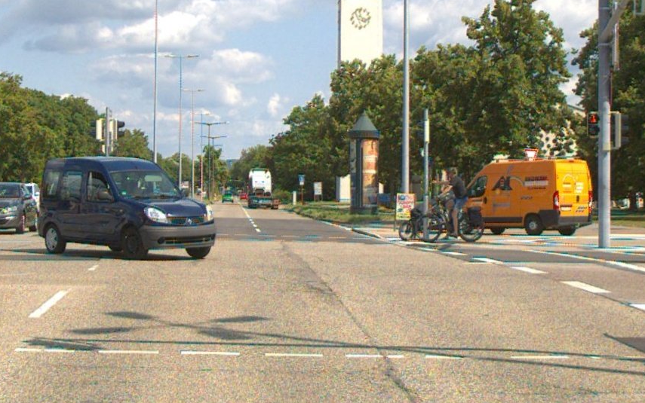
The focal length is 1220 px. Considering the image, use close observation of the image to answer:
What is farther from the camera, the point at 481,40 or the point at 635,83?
the point at 635,83

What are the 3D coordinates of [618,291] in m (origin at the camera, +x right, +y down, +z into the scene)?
(3.79, 1.10, 15.98)

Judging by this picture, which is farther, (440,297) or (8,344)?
(440,297)

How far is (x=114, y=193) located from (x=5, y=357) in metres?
12.2

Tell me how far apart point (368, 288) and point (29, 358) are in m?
6.97

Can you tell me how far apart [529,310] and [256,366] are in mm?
5074

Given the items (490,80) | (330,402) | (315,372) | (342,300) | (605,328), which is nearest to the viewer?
(330,402)

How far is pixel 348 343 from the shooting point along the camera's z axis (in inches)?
433

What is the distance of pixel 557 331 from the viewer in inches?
474

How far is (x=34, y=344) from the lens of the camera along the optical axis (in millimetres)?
10529

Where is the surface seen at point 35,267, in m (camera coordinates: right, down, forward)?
(-4.57, 0.99, 19.12)

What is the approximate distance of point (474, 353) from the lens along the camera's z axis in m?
10.6

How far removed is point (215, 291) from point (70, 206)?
768 centimetres

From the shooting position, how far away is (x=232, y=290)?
1558cm

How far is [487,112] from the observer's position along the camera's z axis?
56.6 metres

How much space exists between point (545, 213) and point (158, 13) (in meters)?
23.7

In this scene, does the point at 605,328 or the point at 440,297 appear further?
the point at 440,297

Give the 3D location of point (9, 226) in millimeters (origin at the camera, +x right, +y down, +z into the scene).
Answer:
(-8744, 665, 33583)

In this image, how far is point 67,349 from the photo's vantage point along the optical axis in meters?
10.3

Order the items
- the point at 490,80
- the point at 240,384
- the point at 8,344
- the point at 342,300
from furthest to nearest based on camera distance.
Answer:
the point at 490,80 → the point at 342,300 → the point at 8,344 → the point at 240,384

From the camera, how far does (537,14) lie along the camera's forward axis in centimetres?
5613

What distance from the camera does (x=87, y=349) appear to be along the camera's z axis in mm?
10202

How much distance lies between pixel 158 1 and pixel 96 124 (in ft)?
77.7
